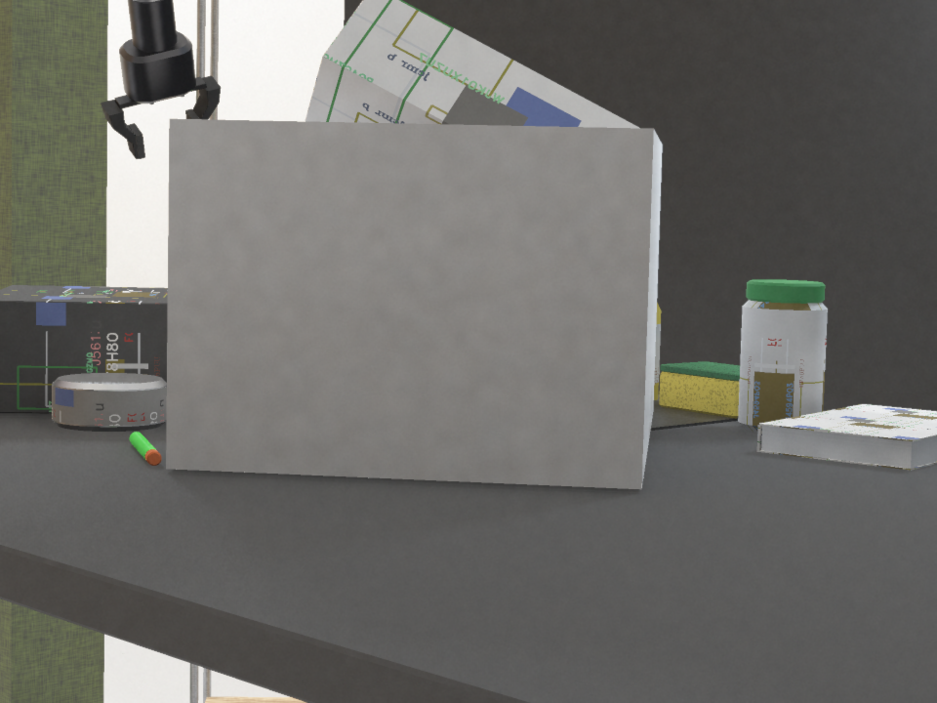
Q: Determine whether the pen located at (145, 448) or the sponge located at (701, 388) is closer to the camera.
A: pen
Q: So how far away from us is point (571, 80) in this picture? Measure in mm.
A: 2081
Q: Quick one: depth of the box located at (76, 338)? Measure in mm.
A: 1406
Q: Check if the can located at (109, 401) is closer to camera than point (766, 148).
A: Yes
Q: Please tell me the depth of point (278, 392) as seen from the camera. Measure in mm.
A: 1143
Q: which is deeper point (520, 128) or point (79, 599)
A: point (520, 128)
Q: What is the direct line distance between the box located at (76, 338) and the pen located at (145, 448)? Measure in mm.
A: 239
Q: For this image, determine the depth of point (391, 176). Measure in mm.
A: 1123
